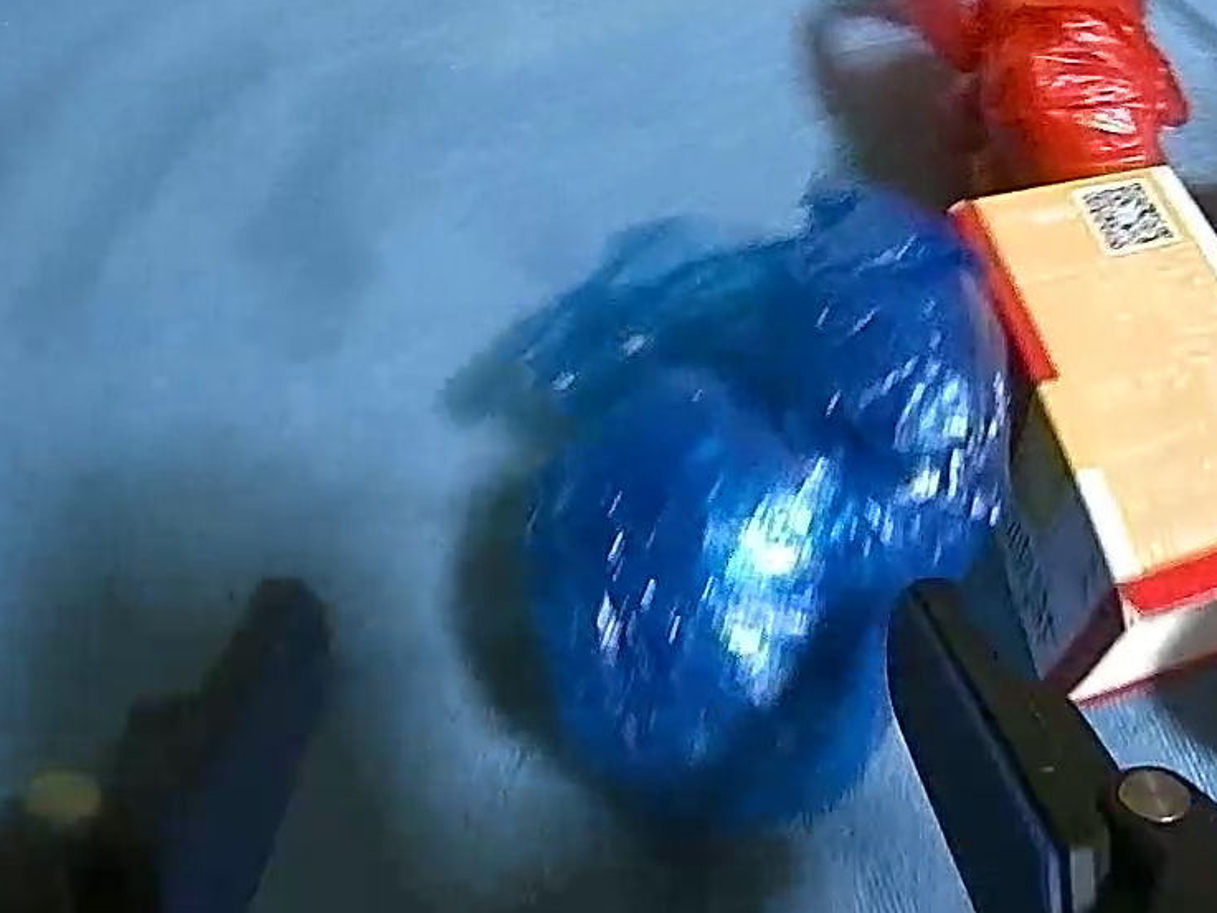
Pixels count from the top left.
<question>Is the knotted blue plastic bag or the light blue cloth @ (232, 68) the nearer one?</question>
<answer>knotted blue plastic bag</answer>
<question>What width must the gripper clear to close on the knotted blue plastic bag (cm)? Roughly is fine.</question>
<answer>7</answer>
